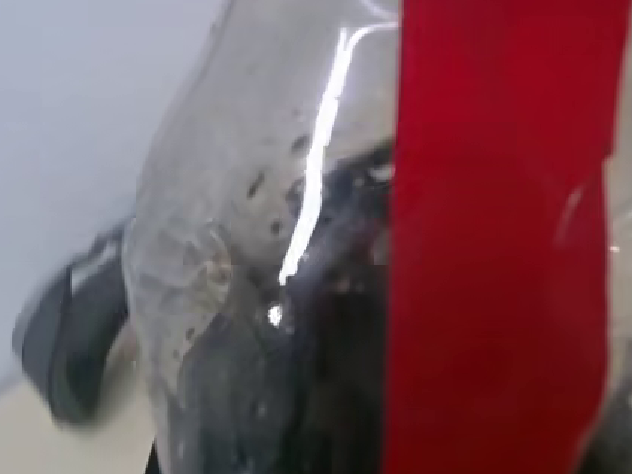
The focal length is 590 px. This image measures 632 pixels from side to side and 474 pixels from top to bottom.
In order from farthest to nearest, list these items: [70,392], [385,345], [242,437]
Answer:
[70,392] > [385,345] > [242,437]

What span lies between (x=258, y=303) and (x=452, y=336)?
47 mm

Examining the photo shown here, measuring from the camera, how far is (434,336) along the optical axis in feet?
0.33

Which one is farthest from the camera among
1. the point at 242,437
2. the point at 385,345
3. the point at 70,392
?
the point at 70,392

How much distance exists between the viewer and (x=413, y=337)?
0.316ft

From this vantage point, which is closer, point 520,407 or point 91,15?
point 520,407

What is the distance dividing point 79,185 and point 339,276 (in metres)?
0.42

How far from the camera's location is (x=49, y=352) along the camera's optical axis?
1.268ft

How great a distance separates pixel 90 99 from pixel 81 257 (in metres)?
0.14

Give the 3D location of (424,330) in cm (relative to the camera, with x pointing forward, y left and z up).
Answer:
(10.6, -1.9, -1.7)

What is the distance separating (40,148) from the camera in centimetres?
46.3

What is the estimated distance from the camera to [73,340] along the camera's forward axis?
15.16 inches

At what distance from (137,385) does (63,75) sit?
0.797ft

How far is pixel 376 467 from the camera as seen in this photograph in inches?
2.55

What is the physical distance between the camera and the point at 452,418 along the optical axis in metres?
0.07

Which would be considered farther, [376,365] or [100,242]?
[100,242]

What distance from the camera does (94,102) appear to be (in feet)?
1.53

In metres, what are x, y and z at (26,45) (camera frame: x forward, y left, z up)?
(0.435, 0.218, 0.144)

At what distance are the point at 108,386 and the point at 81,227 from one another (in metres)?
0.14

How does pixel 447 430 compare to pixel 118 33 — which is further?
pixel 118 33

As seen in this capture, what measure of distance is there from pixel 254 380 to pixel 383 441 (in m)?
0.02

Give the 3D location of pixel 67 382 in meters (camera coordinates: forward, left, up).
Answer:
(0.392, 0.162, -0.095)

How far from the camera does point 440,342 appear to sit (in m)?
0.10
